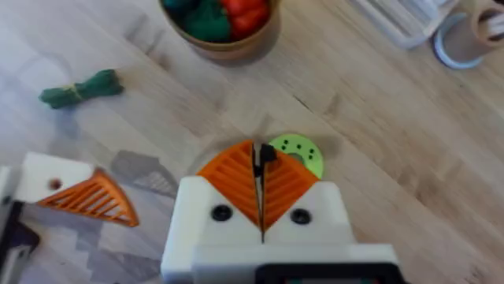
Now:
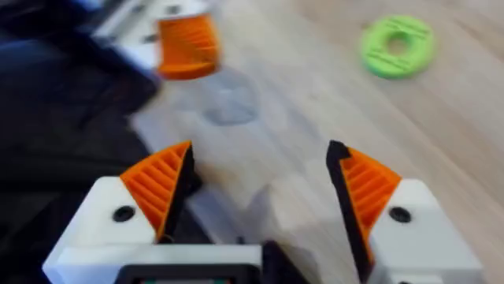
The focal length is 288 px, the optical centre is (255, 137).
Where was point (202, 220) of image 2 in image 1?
out of view
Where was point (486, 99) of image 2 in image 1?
[370, 203]
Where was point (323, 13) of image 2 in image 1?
[217, 129]
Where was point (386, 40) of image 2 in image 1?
hidden
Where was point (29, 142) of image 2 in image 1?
out of view
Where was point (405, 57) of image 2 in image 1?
hidden
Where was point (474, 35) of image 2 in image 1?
[356, 143]
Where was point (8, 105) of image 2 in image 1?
out of view
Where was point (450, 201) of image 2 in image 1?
out of view
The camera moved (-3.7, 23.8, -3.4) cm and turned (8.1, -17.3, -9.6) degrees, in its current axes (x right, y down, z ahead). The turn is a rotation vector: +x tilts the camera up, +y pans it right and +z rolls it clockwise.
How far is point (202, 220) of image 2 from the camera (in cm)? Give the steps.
In image 1: out of view, so can't triangulate
Depth ≈ 42.5 cm
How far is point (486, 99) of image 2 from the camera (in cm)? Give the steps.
In image 1: (370, 203)
Lens distortion: small
Without the rotation = (370, 203) rotated by (-8.1, 17.3, 9.6) degrees = (478, 297)
Disparity in y = 297 − 99 = 198 px
Pixels from centre = 297 − 137 = 160 px
Depth = (focal length × move down − pixels from centre × move ahead) / disparity = (288 × 23.8 − 160 × (-3.4)) / 198 = (6854.4 − (-544)) / 198 = 7398.4 / 198 = 37.4 cm
